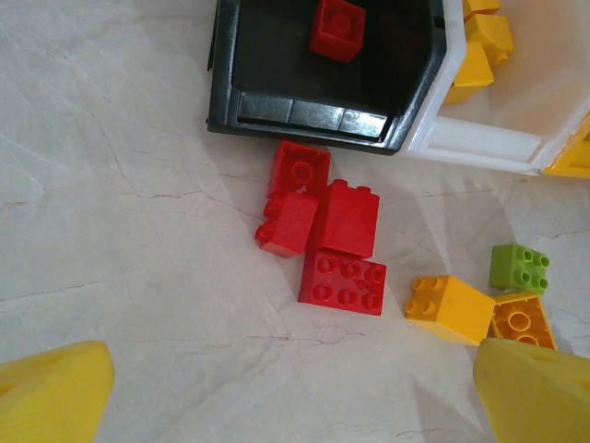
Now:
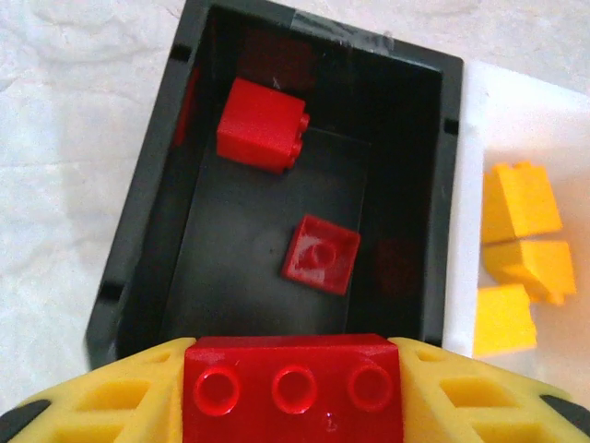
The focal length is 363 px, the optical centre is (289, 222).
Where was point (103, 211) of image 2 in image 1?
out of view
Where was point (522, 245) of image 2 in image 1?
[476, 16]
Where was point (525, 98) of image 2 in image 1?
out of view
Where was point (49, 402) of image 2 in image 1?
on the gripper
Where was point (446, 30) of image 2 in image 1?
out of view
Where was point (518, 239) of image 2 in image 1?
[473, 12]
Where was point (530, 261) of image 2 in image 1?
[483, 27]
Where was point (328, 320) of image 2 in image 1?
[347, 82]
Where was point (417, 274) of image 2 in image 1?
out of view
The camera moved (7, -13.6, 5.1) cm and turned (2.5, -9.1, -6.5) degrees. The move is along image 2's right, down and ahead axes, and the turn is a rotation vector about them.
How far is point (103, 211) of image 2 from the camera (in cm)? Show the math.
In image 1: out of view, so can't triangulate
Estimated depth: about 19.4 cm
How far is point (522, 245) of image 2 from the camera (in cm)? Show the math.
In image 1: (476, 16)
Lens distortion: small
With the camera's turn undone = (476, 16) rotated by (-2.5, 9.1, 6.5) degrees = (575, 43)
Shift in y = 43 - 245 = -202 px
Pixels from centre = 43 - 222 = -179 px
Depth = (focal length * move down - pixels from centre * move ahead) / shift = (363 * (-13.6) - (-179) * 5.1) / (-202) = (-4936.8 - (-912.9)) / (-202) = -4023.9 / (-202) = 19.9 cm
